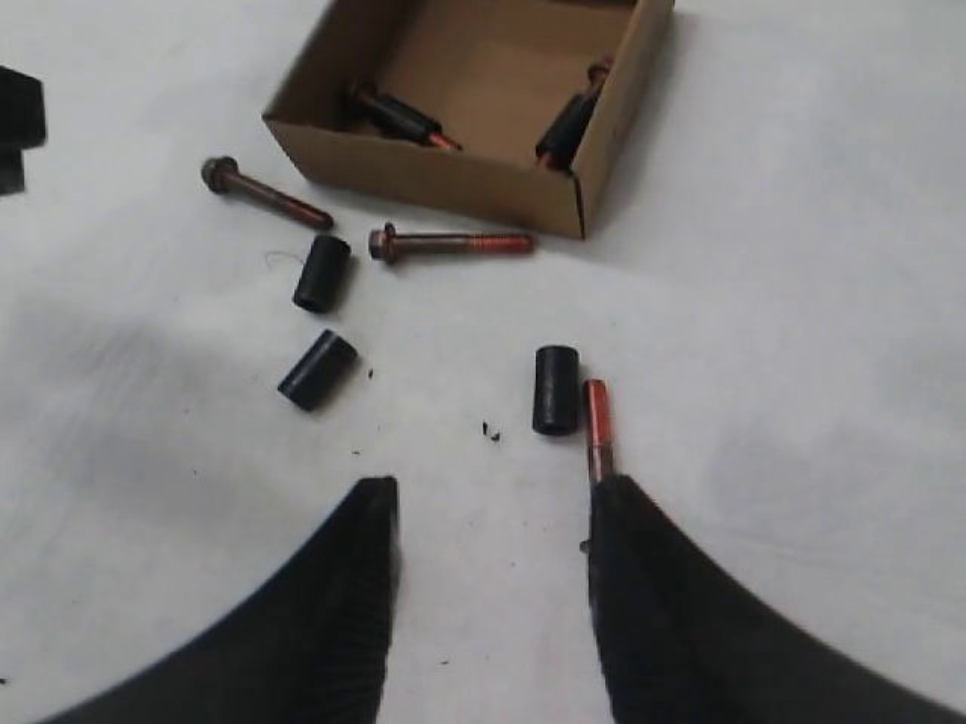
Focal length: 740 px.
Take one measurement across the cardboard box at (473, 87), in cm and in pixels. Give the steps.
True size ~ 15.4 cm
Edge pixels: (302, 50), (629, 121)
Apparent size = sqrt((629 - 302)**2 + (121 - 50)**2) = 335 px
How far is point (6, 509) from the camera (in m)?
0.32
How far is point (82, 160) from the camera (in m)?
0.41
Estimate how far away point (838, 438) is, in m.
0.28
